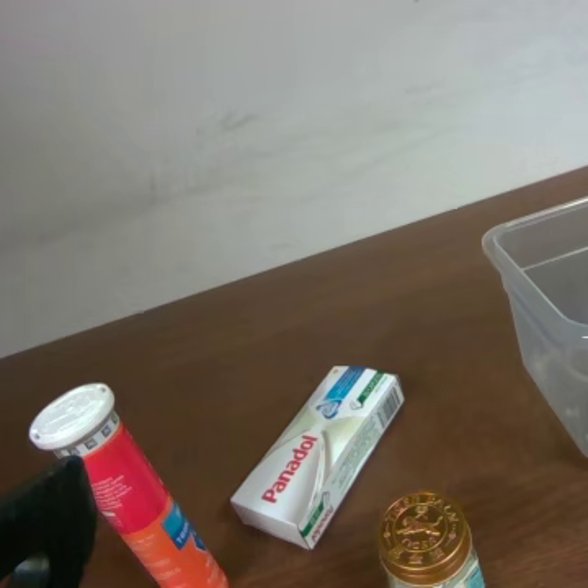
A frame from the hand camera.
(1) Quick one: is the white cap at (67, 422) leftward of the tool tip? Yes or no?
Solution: yes
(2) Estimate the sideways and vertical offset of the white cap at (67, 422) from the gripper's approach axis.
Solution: left: 0.108 m and down: 0.059 m
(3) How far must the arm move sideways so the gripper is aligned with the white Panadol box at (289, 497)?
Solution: left: 0.035 m
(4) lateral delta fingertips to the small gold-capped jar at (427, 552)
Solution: right: 0.029 m
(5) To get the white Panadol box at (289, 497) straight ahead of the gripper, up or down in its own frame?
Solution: down
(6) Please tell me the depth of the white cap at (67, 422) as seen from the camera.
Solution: 0.199 m
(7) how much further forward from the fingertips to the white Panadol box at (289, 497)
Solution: 0.139 m
